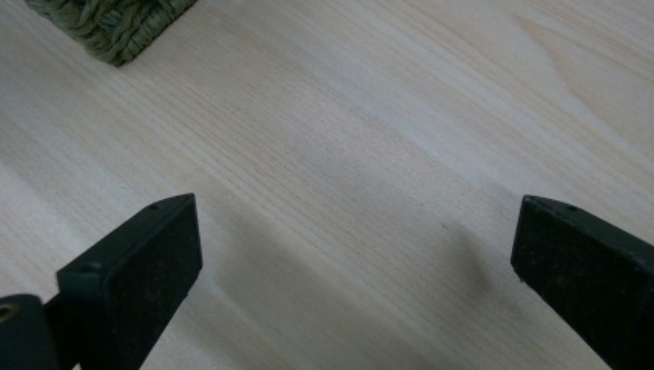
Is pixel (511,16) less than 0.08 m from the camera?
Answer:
no
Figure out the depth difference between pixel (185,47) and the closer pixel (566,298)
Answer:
Pixel (185,47) is 0.056 m farther back.
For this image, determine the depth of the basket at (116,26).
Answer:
0.115 m or so.
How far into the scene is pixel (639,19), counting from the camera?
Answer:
0.132 m, roughly.
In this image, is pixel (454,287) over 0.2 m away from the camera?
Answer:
no
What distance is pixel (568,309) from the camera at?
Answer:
I'd estimate 0.074 m.
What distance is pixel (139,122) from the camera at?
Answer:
Maybe 0.122 m.
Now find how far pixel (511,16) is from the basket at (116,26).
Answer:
Around 0.148 m.
